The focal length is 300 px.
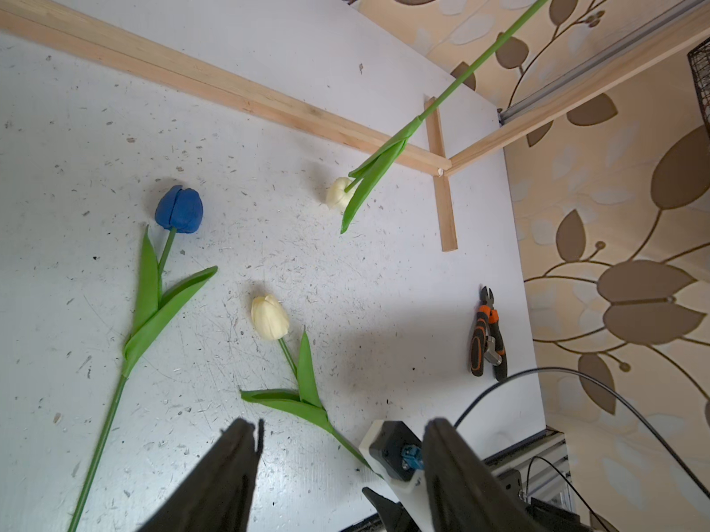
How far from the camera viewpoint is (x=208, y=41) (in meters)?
0.337

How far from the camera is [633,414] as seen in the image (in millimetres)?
597

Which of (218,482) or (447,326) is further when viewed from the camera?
(447,326)

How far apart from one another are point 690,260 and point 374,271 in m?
0.583

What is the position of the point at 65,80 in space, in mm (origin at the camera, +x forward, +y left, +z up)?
(251, 257, 154)

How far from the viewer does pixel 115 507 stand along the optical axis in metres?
0.223

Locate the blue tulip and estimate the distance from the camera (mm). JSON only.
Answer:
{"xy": [179, 216], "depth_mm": 260}

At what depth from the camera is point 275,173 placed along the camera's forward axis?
35.8 cm

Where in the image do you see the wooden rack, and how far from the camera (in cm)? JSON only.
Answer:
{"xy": [440, 184], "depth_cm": 54.0}

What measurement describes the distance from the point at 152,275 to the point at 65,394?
0.102 meters

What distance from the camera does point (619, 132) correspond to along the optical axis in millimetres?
647

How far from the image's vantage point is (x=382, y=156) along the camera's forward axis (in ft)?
1.014

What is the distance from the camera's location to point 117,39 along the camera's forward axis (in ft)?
0.819

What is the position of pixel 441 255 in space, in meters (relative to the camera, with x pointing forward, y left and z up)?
(0.524, -0.149, 0.017)

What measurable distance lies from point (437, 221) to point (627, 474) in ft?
1.938

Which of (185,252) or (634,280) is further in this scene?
(634,280)

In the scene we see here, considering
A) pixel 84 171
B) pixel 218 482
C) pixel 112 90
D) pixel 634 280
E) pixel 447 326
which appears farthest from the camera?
pixel 634 280

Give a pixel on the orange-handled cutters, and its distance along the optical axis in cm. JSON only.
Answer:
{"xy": [489, 336], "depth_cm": 54.1}

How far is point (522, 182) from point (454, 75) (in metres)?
0.313

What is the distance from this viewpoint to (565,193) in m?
0.717
